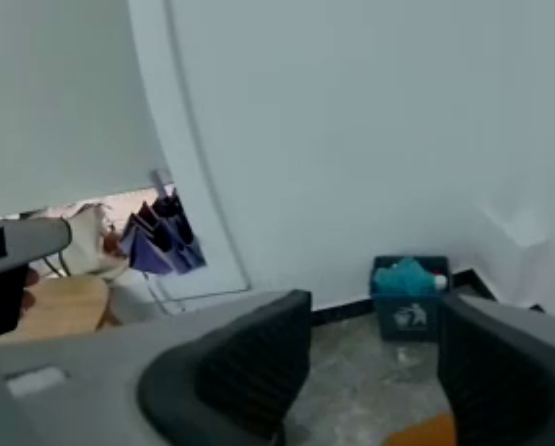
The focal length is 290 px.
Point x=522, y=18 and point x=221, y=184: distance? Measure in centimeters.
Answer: Around 102.3 centimeters.
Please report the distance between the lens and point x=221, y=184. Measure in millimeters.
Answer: Around 876 millimeters.
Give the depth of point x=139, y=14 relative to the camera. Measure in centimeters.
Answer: Around 62.6 centimeters.
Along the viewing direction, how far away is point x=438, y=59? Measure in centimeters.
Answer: Around 64.0 centimeters.
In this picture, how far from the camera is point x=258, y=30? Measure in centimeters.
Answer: Around 64.3 centimeters.
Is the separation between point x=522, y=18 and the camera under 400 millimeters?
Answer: No.
